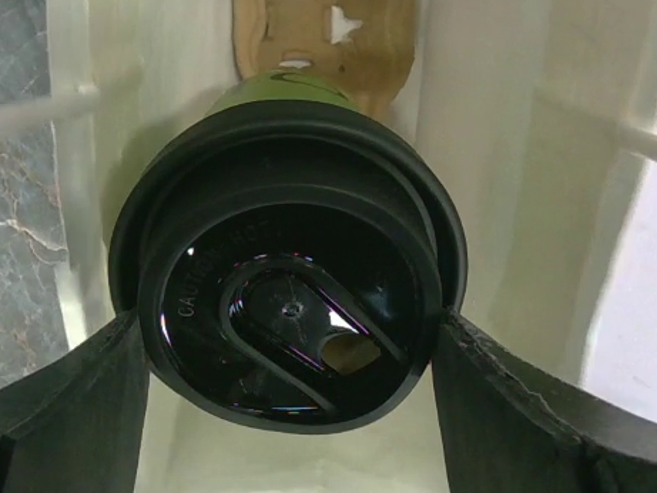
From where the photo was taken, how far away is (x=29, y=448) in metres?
0.074

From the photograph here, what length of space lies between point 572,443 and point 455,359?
50 mm

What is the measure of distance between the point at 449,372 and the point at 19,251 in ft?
0.920

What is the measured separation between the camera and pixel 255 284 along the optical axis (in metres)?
0.139

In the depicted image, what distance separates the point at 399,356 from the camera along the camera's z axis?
0.472 ft

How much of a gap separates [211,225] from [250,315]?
0.026m

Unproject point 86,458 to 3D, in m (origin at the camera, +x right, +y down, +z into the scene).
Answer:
(-0.038, 0.033, 0.095)

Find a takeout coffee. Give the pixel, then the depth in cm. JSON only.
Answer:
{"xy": [290, 281], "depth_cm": 13.9}

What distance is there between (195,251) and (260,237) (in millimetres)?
14

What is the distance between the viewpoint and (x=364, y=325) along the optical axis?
0.140 metres

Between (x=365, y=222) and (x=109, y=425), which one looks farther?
(x=365, y=222)

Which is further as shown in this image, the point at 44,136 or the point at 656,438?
the point at 44,136

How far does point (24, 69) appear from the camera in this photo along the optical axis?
30.1 centimetres

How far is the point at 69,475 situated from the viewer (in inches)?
3.45

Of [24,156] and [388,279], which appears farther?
[24,156]

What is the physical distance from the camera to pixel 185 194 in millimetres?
131

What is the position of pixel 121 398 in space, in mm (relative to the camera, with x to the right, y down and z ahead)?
(-39, 28, 113)

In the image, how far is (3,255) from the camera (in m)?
0.323
